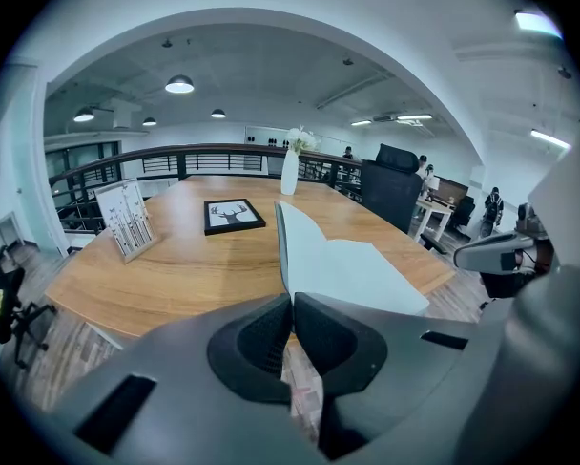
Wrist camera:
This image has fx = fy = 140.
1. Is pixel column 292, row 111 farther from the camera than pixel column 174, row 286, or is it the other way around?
Pixel column 292, row 111.
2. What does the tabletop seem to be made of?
The tabletop seems to be made of wood.
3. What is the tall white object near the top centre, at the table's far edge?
It is a white vase holding pale flowers.
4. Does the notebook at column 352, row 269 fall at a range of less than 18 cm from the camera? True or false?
False.
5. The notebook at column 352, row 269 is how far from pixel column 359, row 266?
2.2 cm.
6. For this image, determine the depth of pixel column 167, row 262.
22.0 cm.
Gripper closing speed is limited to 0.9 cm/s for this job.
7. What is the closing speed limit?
0.9 cm/s
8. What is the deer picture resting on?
The deer picture is resting on the table.
